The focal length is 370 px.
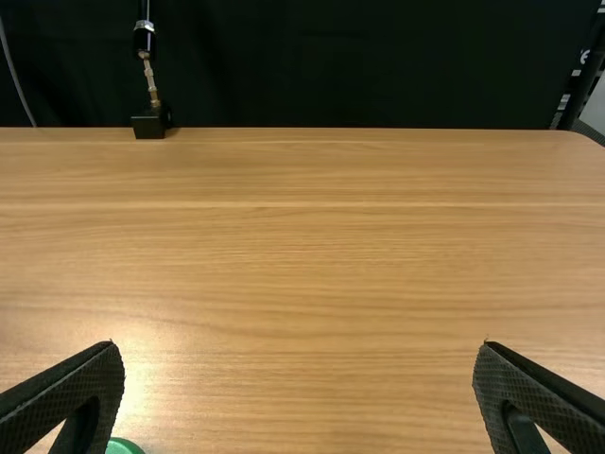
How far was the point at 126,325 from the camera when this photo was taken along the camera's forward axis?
0.923ft

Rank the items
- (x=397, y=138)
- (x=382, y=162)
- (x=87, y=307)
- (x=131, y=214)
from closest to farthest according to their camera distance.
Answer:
1. (x=87, y=307)
2. (x=131, y=214)
3. (x=382, y=162)
4. (x=397, y=138)

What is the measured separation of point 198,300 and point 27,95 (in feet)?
2.436

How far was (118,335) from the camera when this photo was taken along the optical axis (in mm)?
274

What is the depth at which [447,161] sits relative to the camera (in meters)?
0.508

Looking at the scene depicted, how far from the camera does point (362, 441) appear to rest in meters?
0.214

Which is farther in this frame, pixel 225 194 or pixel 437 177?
pixel 437 177

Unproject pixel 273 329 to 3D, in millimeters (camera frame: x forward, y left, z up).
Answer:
(279, 17, -77)

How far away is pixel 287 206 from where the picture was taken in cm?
41.5

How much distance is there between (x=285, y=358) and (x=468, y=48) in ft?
2.417

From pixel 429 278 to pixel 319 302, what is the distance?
10.3 centimetres

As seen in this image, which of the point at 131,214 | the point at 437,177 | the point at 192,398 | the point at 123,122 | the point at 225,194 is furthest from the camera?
the point at 123,122

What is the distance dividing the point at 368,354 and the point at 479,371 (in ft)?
0.585

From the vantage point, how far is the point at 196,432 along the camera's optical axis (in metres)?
0.218

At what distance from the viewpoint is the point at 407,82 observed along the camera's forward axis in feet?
2.504

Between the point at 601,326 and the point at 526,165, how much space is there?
0.936 feet

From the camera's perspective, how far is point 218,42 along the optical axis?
71.1 cm

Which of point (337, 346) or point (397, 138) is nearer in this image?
point (337, 346)

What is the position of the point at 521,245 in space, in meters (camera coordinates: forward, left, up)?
(0.361, -0.223, -0.017)

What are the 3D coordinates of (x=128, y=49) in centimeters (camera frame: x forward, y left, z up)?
(71.9, 33.3, 35.5)

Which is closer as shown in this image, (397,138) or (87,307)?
(87,307)

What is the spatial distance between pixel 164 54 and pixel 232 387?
2.274 ft

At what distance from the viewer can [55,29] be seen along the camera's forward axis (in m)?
0.694
